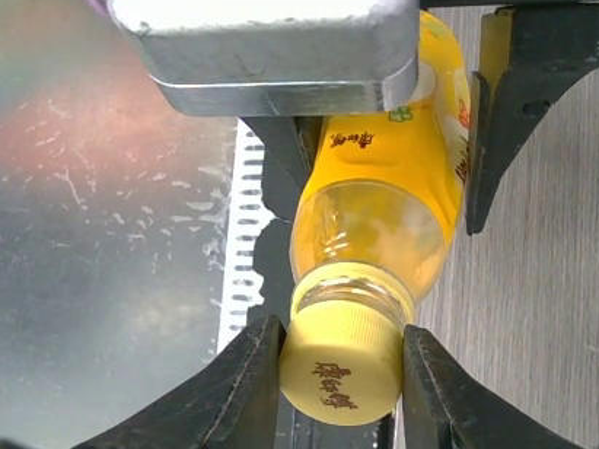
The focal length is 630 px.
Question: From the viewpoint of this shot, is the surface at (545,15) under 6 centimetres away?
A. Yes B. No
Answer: B.

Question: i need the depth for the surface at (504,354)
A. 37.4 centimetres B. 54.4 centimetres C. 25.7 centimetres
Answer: A.

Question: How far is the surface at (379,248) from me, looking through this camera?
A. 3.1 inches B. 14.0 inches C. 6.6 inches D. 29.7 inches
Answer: C.

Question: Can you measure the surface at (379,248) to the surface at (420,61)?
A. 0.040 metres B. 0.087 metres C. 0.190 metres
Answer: B.

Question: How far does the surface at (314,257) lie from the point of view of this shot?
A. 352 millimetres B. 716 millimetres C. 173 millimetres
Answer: C.

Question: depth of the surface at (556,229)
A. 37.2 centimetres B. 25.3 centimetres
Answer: A.

